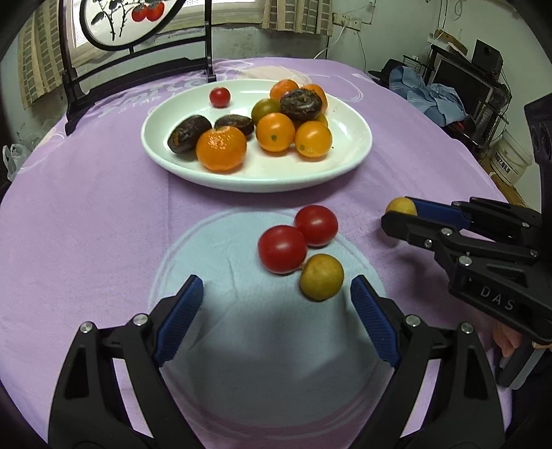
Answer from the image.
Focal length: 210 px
**Question:** Not the pixel distance, the real one: how far is the cherry tomato at (220, 97) from the spot at pixel (377, 288)? (Unit: metres) Digits only.
**Answer:** 0.286

**Question:** In this image, which is closer: the spot at pixel (167, 167) or the spot at pixel (455, 236)?
**Answer:** spot at pixel (455, 236)

**Question:** Am I right that the olive-yellow fruit at (322, 277) is closer to the camera than the spot at pixel (115, 332), or not? Return a boolean.
**Answer:** false

